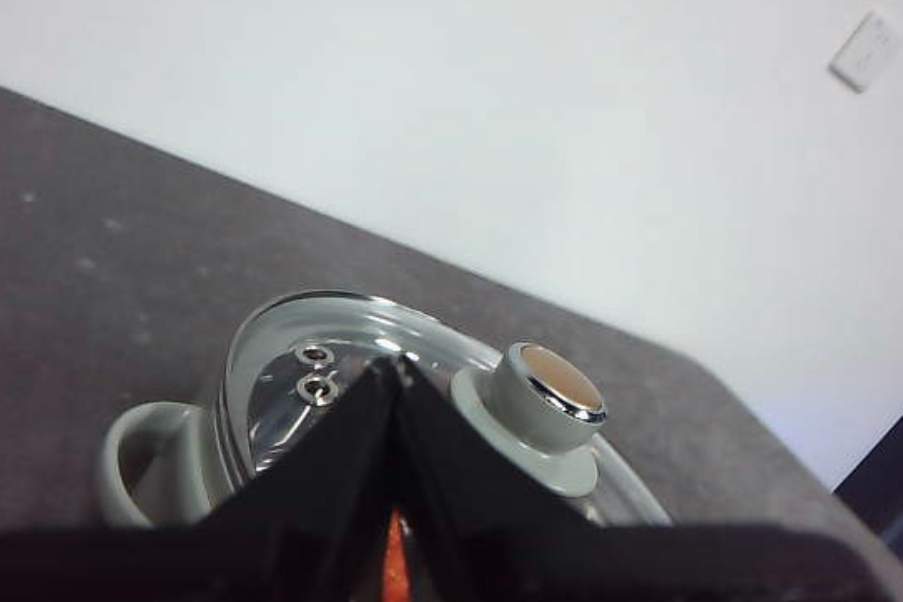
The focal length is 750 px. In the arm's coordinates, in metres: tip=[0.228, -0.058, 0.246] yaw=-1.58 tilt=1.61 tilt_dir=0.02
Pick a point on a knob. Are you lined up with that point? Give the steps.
Knob: at (546, 393)
Going straight down, the gripper lands: below the picture
Offset right in the picture ≈ 0.091 m
Offset up in the picture ≈ 0.137 m
Picture right, in the arm's axes = (cos(yaw), sin(yaw)) = (cos(-1.58), sin(-1.58)) = (-0.009, -1.000)
Picture up, in the arm's axes = (-sin(yaw), cos(yaw)) = (1.000, -0.009)
Move = offset right * picture right + offset up * picture up = 0.091 * (-0.009, -1.000) + 0.137 * (1.000, -0.009) = (0.136, -0.092) m
Target = tip + move = (0.228, -0.058) + (0.136, -0.092) = (0.364, -0.150) m
Length of the move = sqrt(0.136^2 + (-0.092)^2) = 0.164 m
Lined up (within 0.02 m)? 0.164 >= 0.02, so no
